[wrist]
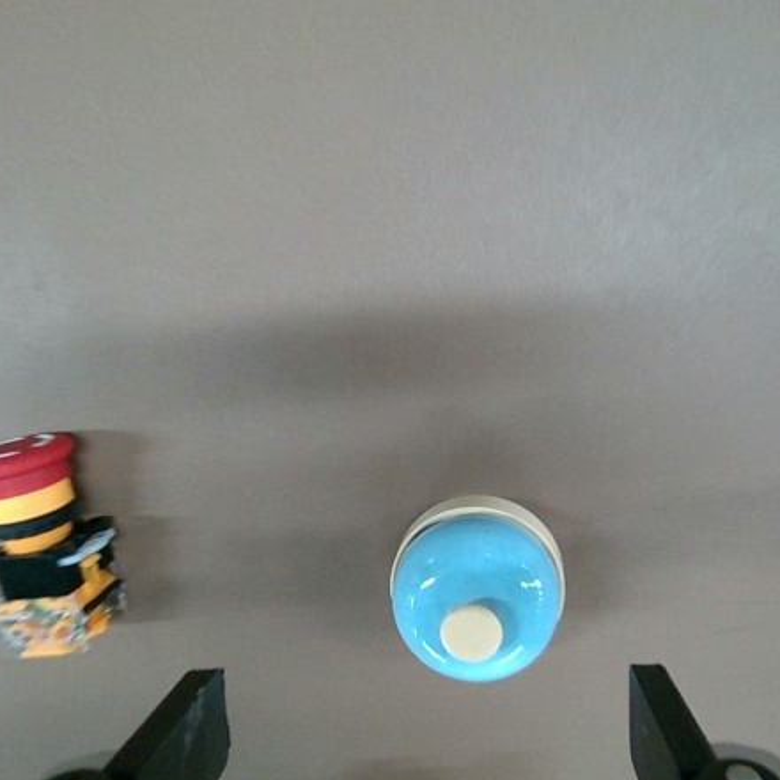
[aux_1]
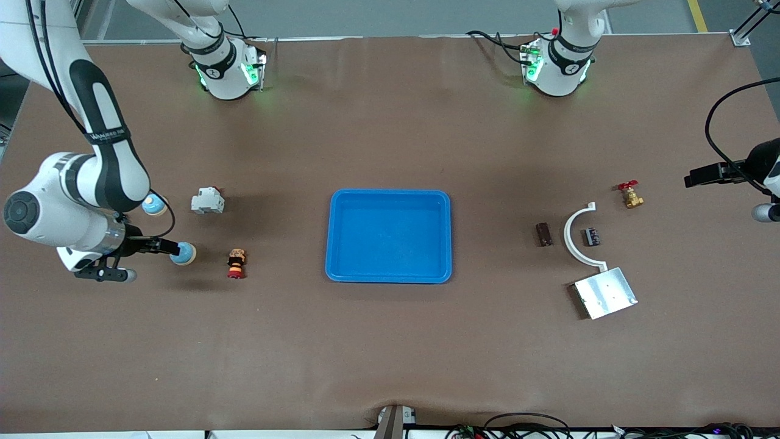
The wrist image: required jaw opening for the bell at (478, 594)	59 mm
